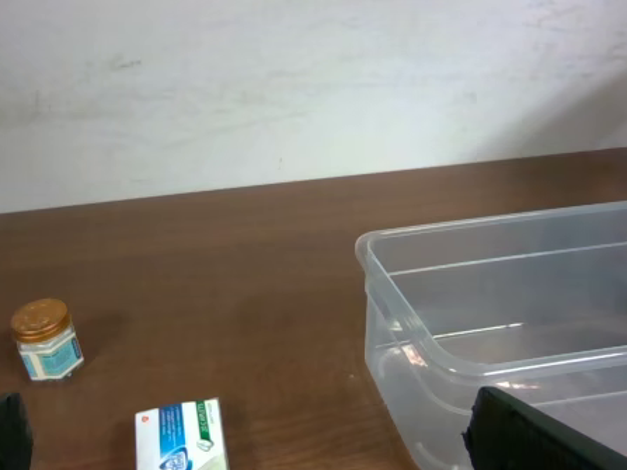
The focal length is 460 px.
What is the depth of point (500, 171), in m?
0.634
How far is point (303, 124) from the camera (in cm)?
61.2
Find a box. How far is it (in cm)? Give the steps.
Position in the image: (183, 455)
Edges: (136, 454), (224, 451)
Apparent size = sqrt((224 - 136)^2 + (454 - 451)^2) = 88 px
True size ≈ 4.9 cm
Depth = focal length * true size / apparent size = 460 * 4.9 / 88 = 25.6 cm
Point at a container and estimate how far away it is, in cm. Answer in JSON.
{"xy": [528, 302], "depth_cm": 34.7}
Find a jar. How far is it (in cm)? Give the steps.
Position in the image: (45, 337)
Edges: (34, 302), (57, 378)
Apparent size = sqrt((57 - 34)^2 + (378 - 302)^2) = 79 px
True size ≈ 5.8 cm
Depth = focal length * true size / apparent size = 460 * 5.8 / 79 = 33.8 cm
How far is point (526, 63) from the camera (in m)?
0.618
